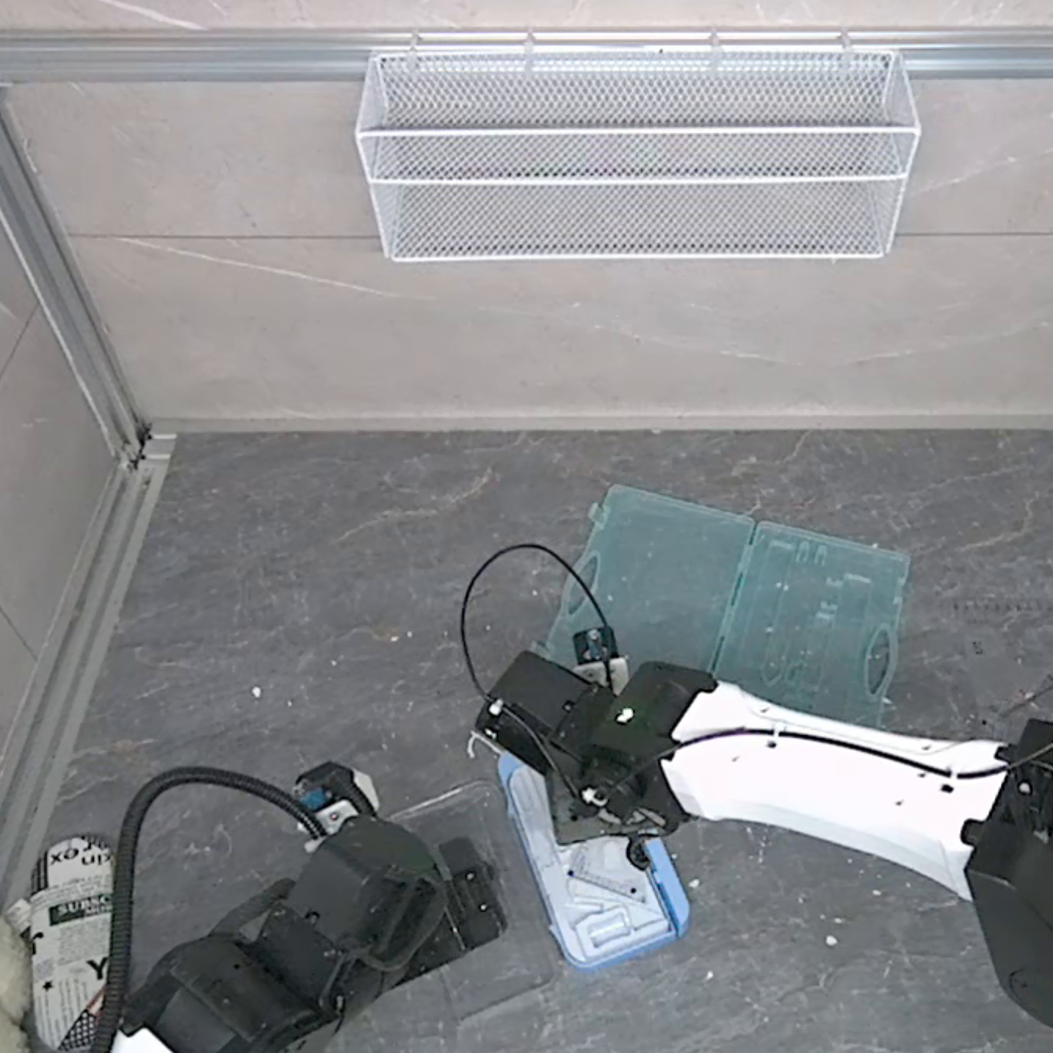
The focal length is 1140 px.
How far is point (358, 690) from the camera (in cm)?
103.2
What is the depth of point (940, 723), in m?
1.006
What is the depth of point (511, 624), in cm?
107.4
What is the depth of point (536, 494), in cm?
118.3
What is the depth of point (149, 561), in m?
1.129
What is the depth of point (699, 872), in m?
0.918
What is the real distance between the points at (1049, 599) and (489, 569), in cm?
60.6
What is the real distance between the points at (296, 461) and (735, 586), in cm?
48.6
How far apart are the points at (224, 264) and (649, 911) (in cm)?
72.0
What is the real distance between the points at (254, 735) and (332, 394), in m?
0.409
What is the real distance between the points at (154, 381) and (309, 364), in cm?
17.5
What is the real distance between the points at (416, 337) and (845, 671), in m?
0.546
